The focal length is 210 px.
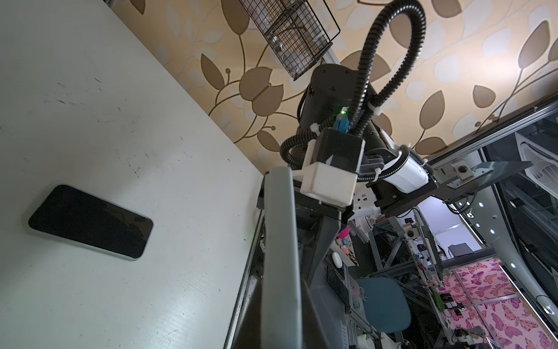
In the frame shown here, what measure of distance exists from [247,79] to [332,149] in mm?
614

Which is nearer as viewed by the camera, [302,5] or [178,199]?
[178,199]

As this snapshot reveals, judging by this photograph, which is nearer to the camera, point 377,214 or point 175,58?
point 377,214

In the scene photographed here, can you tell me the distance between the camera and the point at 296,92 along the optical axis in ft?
2.250

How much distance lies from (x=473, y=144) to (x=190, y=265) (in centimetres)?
88.1

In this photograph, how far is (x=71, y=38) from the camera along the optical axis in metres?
0.444

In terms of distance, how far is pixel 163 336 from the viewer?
338 mm

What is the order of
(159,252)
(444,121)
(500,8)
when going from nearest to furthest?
(159,252)
(500,8)
(444,121)

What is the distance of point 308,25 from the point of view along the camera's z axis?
542 mm

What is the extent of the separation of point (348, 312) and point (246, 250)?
535mm

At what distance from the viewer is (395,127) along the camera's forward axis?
0.691 m

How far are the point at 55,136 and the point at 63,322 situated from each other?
26.5 centimetres

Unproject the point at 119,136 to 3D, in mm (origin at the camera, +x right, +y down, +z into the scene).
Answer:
(-327, -74, 429)

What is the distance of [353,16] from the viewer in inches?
21.83

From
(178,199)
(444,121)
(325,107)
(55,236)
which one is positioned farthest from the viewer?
(444,121)

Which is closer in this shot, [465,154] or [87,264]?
[87,264]

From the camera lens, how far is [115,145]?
0.415m

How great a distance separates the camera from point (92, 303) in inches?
11.52

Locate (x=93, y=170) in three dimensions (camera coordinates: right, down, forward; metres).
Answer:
(-0.323, -0.006, 0.364)

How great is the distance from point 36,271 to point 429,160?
0.973 metres

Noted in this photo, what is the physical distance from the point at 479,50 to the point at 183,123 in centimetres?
83.3

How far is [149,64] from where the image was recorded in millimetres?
589

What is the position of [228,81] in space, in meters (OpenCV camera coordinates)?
(-0.171, -0.292, 0.696)
